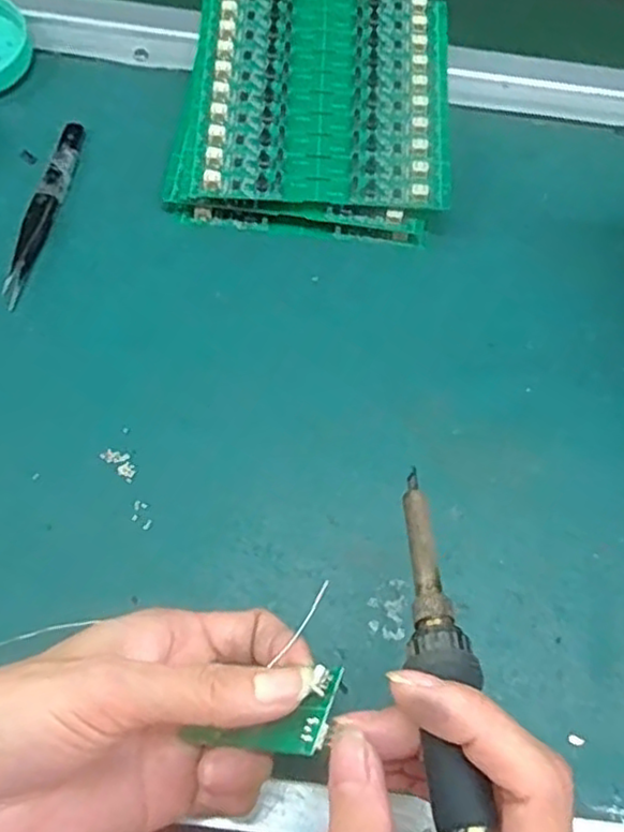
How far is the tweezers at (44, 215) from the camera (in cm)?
37.8
